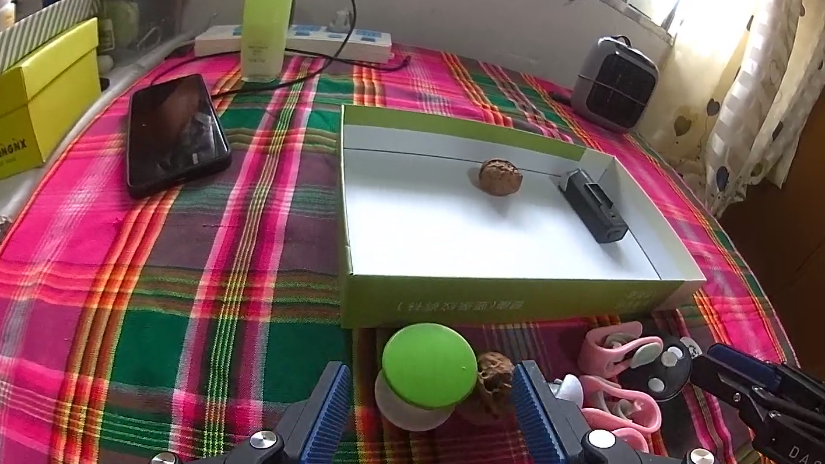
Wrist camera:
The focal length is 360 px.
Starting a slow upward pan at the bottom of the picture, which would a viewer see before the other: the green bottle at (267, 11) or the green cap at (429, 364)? The green cap
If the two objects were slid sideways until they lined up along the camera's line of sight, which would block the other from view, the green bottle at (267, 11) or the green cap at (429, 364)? The green cap
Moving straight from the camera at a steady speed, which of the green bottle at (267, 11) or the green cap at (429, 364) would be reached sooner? The green cap
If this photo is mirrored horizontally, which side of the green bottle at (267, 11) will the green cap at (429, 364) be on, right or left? Left
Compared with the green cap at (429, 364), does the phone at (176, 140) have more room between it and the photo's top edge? No
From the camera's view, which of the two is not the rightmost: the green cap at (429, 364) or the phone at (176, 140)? The phone
